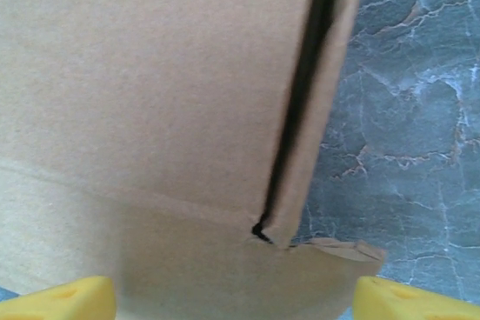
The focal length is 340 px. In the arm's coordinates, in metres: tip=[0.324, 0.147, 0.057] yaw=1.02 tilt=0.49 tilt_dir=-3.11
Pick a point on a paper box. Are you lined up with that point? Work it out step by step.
Paper box: at (124, 80)
Spot straight below the gripper: (263, 248)
Offset right in the image ≈ -0.034 m
Offset up in the image ≈ 0.060 m
Image right, in the arm's axes = (cos(yaw), sin(yaw)) = (cos(1.02), sin(1.02)) = (0.523, 0.852)
Image up, in the arm's axes = (-sin(yaw), cos(yaw)) = (-0.852, 0.523)
Move = offset right · image right + offset up · image up = -0.034 · (0.523, 0.852) + 0.060 · (-0.852, 0.523) = (-0.069, 0.002) m
Target = tip + move = (0.324, 0.147) + (-0.069, 0.002) = (0.255, 0.149) m
Length of the move = √((-0.069)² + 0.002²) = 0.069 m
Lined up (within 0.02 m)? 0.069 ≥ 0.02, so no
